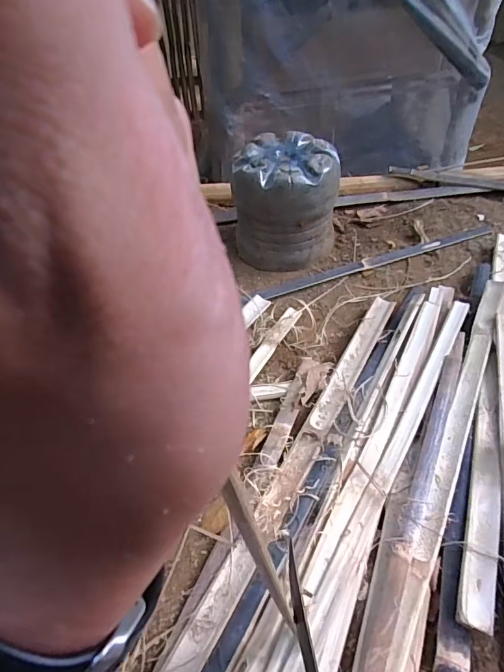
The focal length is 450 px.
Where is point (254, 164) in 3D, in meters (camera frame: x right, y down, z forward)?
(0.006, -0.362, 0.945)

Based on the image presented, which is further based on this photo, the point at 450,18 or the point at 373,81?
the point at 373,81

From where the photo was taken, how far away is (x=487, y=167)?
1.48 meters

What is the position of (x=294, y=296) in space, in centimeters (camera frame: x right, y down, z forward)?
(9.6, -8.8, 100.9)

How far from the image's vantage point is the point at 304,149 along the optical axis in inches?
39.07

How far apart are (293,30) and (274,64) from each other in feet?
0.30

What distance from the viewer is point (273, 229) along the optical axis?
1005 mm

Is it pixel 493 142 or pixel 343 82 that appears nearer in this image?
pixel 343 82

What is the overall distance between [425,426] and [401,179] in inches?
34.22

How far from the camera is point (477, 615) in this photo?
53.3 centimetres

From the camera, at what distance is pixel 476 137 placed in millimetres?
1805

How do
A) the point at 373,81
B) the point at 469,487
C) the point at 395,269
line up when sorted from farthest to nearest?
the point at 373,81 → the point at 395,269 → the point at 469,487

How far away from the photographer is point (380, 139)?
57.61 inches

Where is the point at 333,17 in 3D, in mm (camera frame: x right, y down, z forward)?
(211, -823, 1161)

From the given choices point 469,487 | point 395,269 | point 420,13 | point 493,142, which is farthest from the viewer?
point 493,142

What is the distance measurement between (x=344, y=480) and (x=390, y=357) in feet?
0.87

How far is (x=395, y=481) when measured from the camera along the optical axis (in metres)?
0.68

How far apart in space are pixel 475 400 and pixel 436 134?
3.578 feet

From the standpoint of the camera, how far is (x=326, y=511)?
649mm

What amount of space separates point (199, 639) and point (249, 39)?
4.295 ft

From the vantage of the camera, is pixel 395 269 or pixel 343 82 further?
pixel 343 82

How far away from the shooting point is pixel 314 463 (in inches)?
27.90

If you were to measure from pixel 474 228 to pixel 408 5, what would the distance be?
62.0 centimetres
